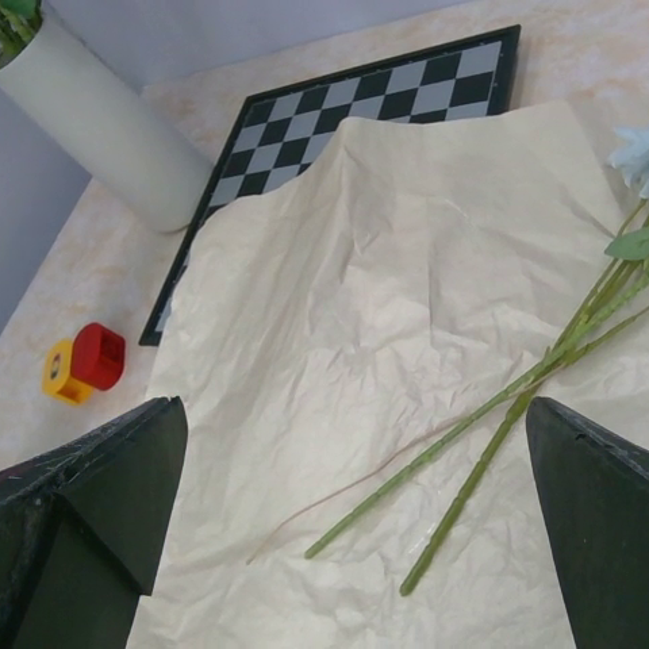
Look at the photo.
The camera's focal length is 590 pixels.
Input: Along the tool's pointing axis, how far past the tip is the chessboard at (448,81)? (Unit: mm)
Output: 417
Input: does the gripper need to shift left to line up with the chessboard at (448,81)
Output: no
